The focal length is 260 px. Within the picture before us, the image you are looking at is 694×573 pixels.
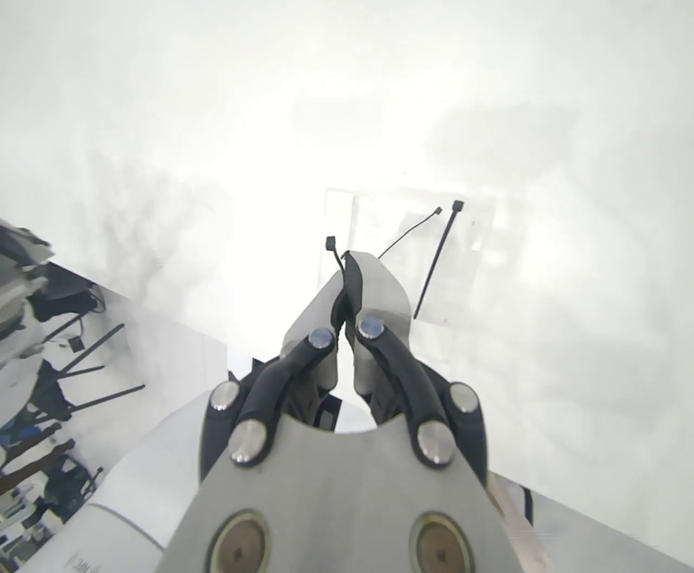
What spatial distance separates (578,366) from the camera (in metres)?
0.162

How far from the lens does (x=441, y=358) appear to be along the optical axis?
195 millimetres

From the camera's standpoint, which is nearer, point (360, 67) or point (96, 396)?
point (360, 67)

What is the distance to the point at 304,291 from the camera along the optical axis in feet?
0.734

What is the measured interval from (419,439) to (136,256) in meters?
0.383

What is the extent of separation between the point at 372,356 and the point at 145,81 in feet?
1.057

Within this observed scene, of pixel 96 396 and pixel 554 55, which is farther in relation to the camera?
pixel 96 396

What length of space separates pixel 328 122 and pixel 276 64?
0.059 meters

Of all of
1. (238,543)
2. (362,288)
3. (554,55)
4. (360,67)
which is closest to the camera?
(238,543)

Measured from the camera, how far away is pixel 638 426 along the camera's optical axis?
158 millimetres

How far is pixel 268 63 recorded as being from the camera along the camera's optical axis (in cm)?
18.0

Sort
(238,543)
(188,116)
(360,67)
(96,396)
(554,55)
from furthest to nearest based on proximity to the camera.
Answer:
(96,396)
(188,116)
(360,67)
(554,55)
(238,543)

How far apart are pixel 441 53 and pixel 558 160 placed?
0.092 meters

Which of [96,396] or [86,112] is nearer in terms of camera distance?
[86,112]

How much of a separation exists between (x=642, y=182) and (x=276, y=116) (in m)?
0.232

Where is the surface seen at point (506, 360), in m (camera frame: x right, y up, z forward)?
(0.113, -0.063, 0.177)

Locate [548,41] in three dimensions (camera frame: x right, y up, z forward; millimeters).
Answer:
(102, 120, 127)

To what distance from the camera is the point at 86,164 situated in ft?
0.957

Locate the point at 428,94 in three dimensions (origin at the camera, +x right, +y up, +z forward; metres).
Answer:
(0.048, 0.111, 0.151)

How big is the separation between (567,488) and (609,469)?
0.033 m

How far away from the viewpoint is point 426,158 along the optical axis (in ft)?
0.529

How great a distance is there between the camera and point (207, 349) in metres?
1.514

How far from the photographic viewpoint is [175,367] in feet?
5.693
